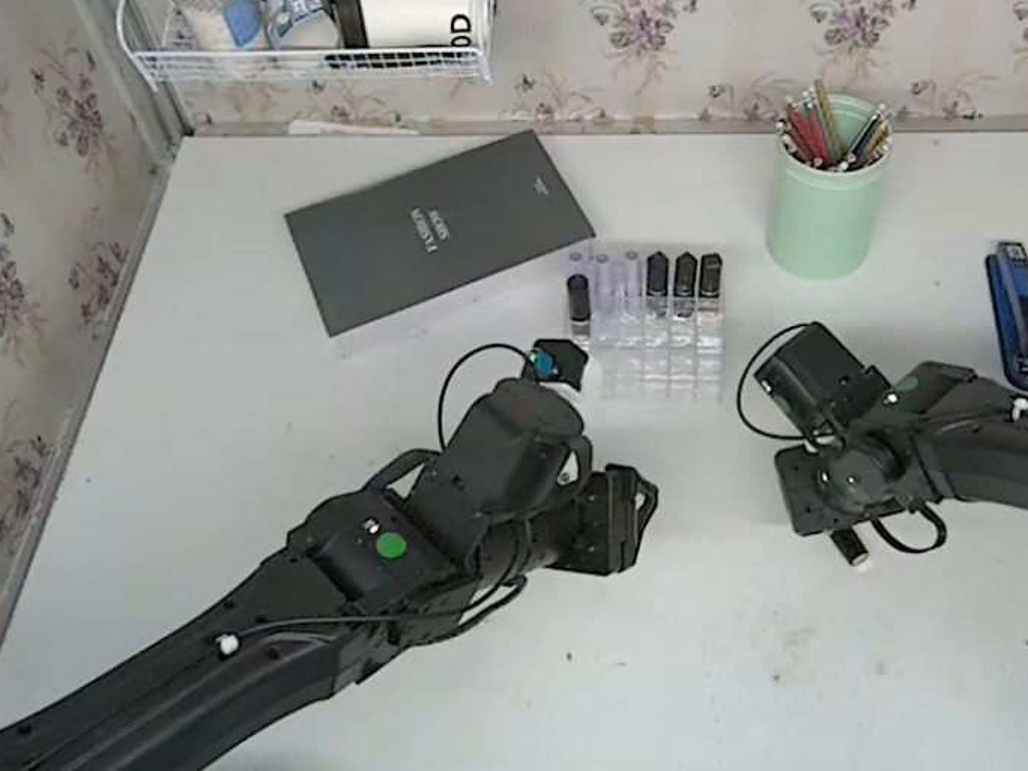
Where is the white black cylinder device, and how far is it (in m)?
(376, 3), 0.941 m
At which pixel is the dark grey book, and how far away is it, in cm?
(377, 250), 107.9 cm
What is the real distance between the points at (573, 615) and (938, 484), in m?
0.365
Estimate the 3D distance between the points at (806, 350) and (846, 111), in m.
0.367
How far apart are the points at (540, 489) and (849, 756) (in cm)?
38.0
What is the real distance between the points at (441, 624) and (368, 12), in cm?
54.7
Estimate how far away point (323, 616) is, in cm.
52.3
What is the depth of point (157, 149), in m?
1.235
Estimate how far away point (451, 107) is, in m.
1.247
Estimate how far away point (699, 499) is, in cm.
93.8
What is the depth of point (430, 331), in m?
1.048
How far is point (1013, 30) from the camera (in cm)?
119.1
